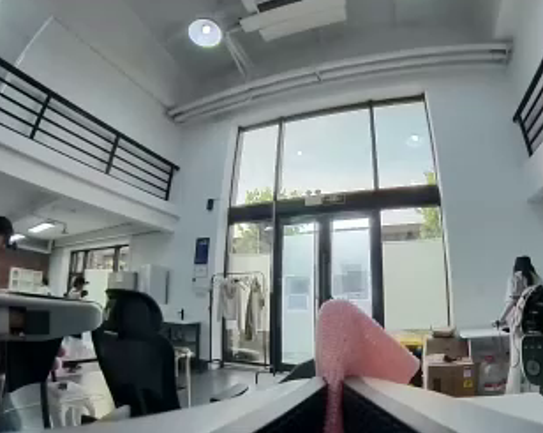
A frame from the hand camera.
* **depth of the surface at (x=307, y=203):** 406 centimeters.
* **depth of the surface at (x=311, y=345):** 346 centimeters.
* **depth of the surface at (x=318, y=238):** 389 centimeters.
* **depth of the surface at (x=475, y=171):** 281 centimeters.
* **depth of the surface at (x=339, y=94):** 413 centimeters.
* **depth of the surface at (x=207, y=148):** 512 centimeters.
